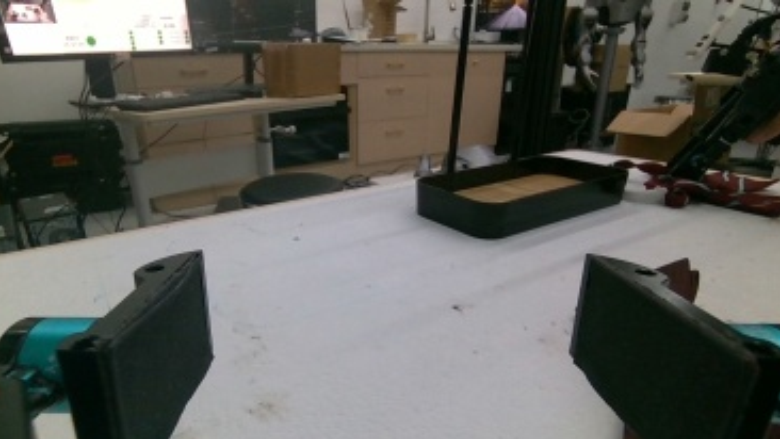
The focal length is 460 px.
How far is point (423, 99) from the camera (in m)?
2.964
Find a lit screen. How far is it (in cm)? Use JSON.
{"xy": [90, 24], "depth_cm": 141.1}
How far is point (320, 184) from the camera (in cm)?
138.1
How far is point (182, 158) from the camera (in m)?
1.828
